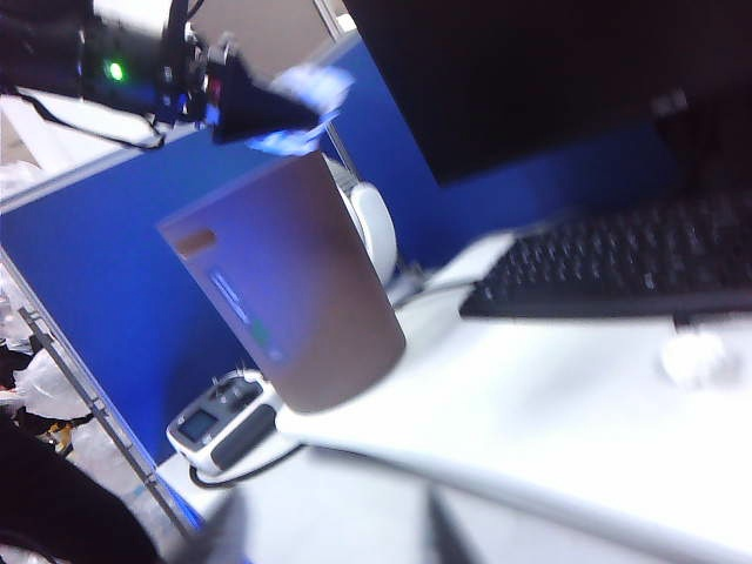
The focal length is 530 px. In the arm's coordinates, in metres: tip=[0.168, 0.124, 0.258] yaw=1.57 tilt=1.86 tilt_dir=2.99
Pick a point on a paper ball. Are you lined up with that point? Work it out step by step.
Paper ball: at (693, 358)
Where the gripper would land, going straight down: below the picture
Error right in the picture ≈ 0.157 m
Error up in the picture ≈ 0.248 m
Picture right, in the arm's axes = (cos(yaw), sin(yaw)) = (cos(1.57), sin(1.57)) = (0.001, 1.000)
Picture up, in the arm's axes = (-sin(yaw), cos(yaw)) = (-1.000, 0.001)
Move = error right × picture right + error up × picture up = 0.157 × (0.001, 1.000) + 0.248 × (-1.000, 0.001) = (-0.248, 0.157) m
Target = tip + move = (0.168, 0.124) + (-0.248, 0.157) = (-0.080, 0.281) m
Length of the move = √((-0.248)² + 0.157²) = 0.294 m
Lined up (within 0.02 m)? 0.294 ≥ 0.02, so no
